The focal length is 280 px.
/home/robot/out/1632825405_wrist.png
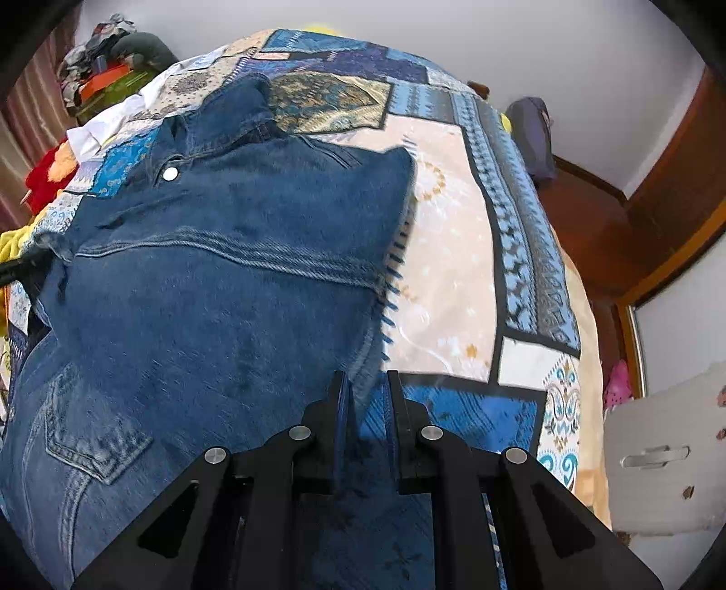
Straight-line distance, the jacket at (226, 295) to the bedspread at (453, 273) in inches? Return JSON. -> {"result_in": 5.1}
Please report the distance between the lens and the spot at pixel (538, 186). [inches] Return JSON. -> {"result_in": 45.5}
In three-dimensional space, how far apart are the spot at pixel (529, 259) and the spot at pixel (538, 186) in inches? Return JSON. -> {"result_in": 54.6}
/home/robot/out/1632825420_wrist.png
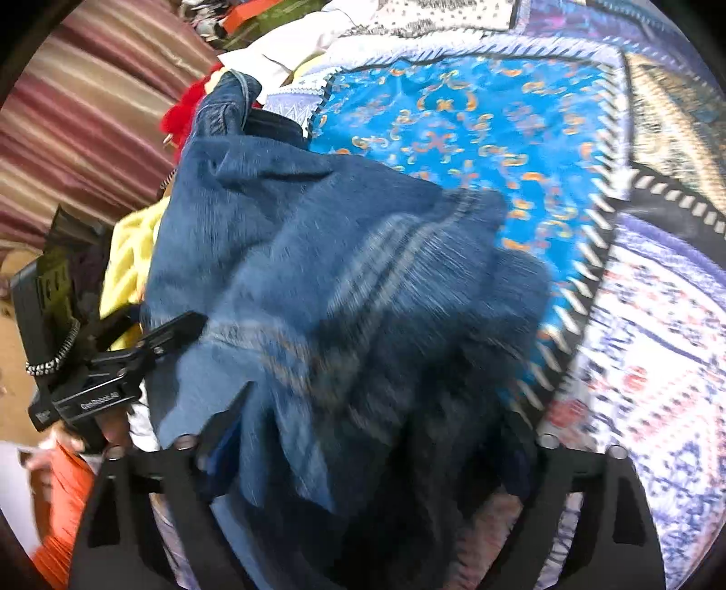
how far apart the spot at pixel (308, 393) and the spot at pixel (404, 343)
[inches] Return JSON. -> {"result_in": 1.4}
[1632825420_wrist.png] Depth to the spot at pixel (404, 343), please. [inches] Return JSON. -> {"result_in": 3.4}
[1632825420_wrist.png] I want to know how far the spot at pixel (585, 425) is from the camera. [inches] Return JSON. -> {"result_in": 3.2}
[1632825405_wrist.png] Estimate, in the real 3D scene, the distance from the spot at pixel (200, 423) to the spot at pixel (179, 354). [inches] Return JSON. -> {"result_in": 1.5}
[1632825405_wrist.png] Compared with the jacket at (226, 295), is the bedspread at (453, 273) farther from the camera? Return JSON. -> {"result": true}
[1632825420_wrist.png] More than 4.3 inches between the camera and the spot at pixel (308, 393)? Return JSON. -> {"result": false}
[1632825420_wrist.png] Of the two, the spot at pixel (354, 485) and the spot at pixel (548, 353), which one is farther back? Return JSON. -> {"result": "spot at pixel (548, 353)"}
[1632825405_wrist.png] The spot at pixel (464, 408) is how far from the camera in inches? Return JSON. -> {"result_in": 5.0}
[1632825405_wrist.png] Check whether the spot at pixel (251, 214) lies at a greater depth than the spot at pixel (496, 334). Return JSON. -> {"result": true}
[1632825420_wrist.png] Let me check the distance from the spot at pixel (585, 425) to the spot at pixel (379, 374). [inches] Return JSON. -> {"result_in": 3.6}
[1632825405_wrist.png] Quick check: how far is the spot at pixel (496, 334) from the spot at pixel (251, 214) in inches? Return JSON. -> {"result_in": 6.7}
